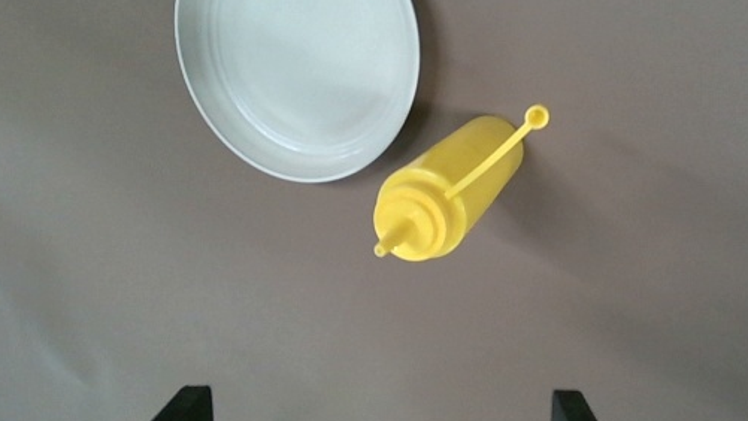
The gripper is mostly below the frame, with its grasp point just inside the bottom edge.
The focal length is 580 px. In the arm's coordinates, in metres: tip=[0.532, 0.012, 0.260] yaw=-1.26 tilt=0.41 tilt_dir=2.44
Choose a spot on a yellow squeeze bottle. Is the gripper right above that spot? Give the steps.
Yellow squeeze bottle: pixel (433, 199)
Going straight down, the gripper lands at: (536, 163)
Offset right in the picture ~ -0.025 m
Offset up in the picture ~ 0.021 m, after correcting for the viewing angle (in raw pixels, the point is below the landing spot)
Picture right, in the arm's axes = (cos(yaw), sin(yaw)) = (cos(-1.26), sin(-1.26)) = (0.306, -0.952)
Picture up, in the arm's axes = (-sin(yaw), cos(yaw)) = (0.952, 0.306)
Move = offset right * picture right + offset up * picture up = -0.025 * (0.306, -0.952) + 0.021 * (0.952, 0.306) = (0.012, 0.030) m
Goal = tip + move = (0.532, 0.012) + (0.012, 0.030) = (0.544, 0.042) m
Length of the move = sqrt(0.012**2 + 0.030**2) = 0.032 m
Lined up (within 0.02 m)? 0.032 >= 0.02, so no
